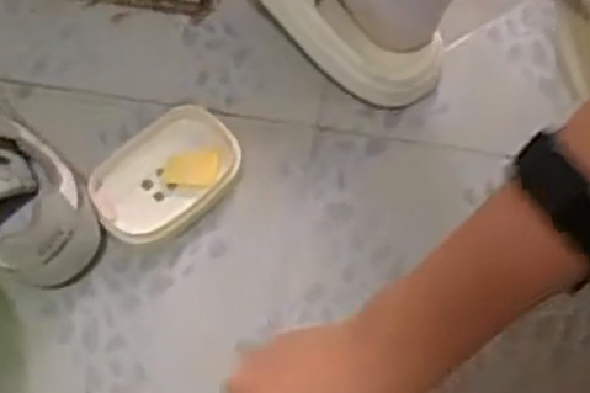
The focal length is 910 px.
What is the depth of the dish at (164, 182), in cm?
71.8
